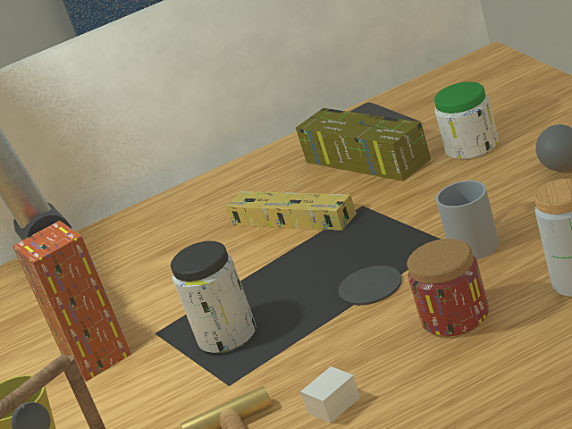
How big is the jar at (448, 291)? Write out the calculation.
Actual size ~ 11.9 cm
Endpoints: (434, 240), (460, 333)
Size in pixels = sqrt((460 - 434)**2 + (333 - 240)**2) = 97 px
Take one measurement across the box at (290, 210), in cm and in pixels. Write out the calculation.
Actual size ~ 5.3 cm
Endpoints: (290, 227), (291, 193)
Size in pixels = sqrt((291 - 290)**2 + (227 - 193)**2) = 34 px
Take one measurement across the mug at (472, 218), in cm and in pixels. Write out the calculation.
Actual size ~ 6.5 cm
Endpoints: (443, 226), (492, 214)
Size in pixels = sqrt((492 - 443)**2 + (226 - 214)**2) = 50 px
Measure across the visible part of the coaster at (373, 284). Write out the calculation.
Actual size ~ 8.5 cm
Endpoints: (339, 293), (401, 277)
Size in pixels = sqrt((401 - 339)**2 + (293 - 277)**2) = 64 px
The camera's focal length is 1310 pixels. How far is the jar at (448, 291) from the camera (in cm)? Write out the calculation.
Distance from the camera = focal length * actual size / size in pixels = 1310 * 11.9 / 97 = 160.7 cm
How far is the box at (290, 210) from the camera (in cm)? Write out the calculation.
Distance from the camera = focal length * actual size / size in pixels = 1310 * 5.3 / 34 = 204.2 cm
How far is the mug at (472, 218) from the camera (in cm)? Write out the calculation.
Distance from the camera = focal length * actual size / size in pixels = 1310 * 6.5 / 50 = 170.3 cm
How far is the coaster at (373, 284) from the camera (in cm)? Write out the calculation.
Distance from the camera = focal length * actual size / size in pixels = 1310 * 8.5 / 64 = 174.0 cm
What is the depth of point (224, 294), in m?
1.680
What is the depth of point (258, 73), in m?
2.248
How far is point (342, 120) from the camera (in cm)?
208.0
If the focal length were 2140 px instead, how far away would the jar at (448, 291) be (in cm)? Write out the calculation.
Distance from the camera = focal length * actual size / size in pixels = 2140 * 11.9 / 97 = 262.5 cm
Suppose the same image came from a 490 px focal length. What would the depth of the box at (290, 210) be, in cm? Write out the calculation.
Distance from the camera = focal length * actual size / size in pixels = 490 * 5.3 / 34 = 76.4 cm
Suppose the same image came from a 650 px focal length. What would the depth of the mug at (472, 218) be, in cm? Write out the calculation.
Distance from the camera = focal length * actual size / size in pixels = 650 * 6.5 / 50 = 84.5 cm
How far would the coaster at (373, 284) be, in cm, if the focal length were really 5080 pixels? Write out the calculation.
Distance from the camera = focal length * actual size / size in pixels = 5080 * 8.5 / 64 = 674.7 cm
